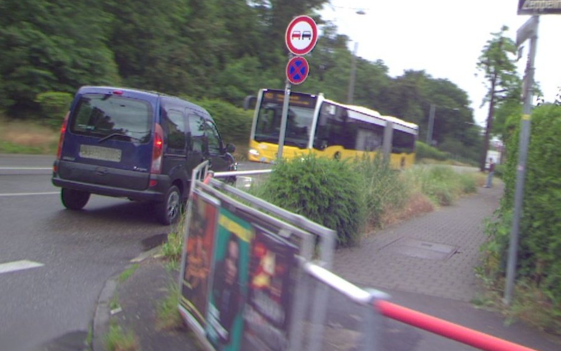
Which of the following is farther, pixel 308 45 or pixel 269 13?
pixel 269 13

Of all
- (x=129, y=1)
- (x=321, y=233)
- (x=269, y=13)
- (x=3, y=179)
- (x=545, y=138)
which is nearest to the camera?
(x=545, y=138)

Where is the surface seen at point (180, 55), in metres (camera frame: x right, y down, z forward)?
(-5.45, -6.45, 35.47)

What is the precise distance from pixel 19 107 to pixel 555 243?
1009 inches

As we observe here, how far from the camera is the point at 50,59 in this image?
26200 millimetres

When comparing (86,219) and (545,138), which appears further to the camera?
(86,219)

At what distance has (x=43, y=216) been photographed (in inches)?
347

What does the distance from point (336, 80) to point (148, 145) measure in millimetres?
62345

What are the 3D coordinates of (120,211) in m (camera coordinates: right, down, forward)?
(-2.41, 0.52, 10.08)

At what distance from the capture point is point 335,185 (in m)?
8.18

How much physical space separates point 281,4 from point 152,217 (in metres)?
40.4

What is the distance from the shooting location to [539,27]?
542cm

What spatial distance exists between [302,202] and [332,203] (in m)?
0.43

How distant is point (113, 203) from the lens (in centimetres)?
1065

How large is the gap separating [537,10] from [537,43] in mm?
290

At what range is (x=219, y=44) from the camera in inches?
1584

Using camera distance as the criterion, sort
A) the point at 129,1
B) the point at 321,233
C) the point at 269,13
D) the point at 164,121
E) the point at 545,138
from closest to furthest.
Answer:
the point at 545,138
the point at 321,233
the point at 164,121
the point at 129,1
the point at 269,13

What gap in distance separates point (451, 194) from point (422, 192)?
3.34 metres

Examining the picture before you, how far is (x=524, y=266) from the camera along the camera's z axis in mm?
6150

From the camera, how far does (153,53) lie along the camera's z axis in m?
33.8

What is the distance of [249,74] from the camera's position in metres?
43.8

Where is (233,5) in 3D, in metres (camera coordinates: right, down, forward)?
(-3.48, -12.45, 47.67)
